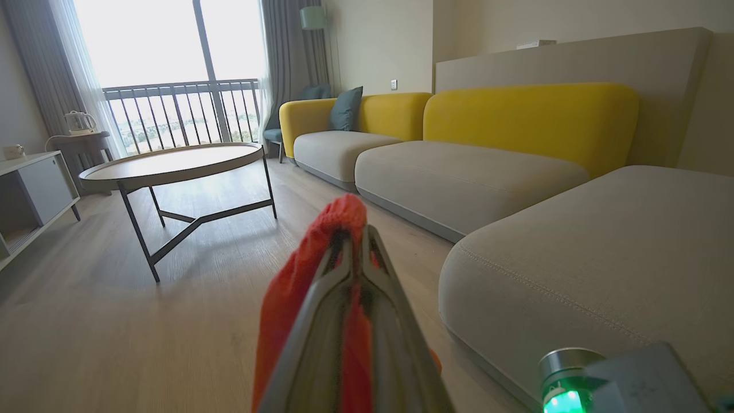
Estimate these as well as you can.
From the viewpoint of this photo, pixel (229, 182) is 2.44 m away.
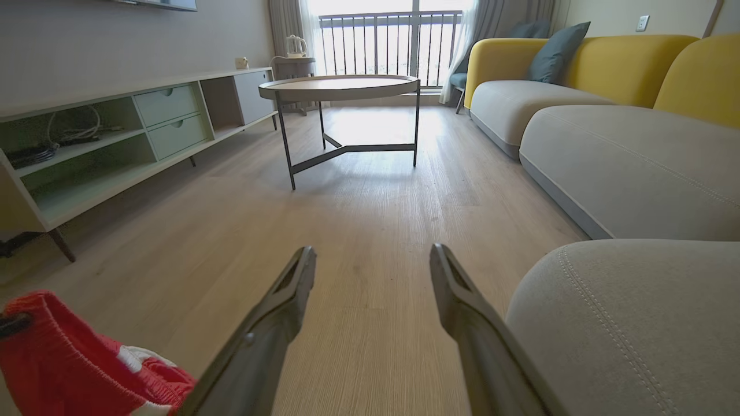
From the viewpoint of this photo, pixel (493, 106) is 1.79 m away.
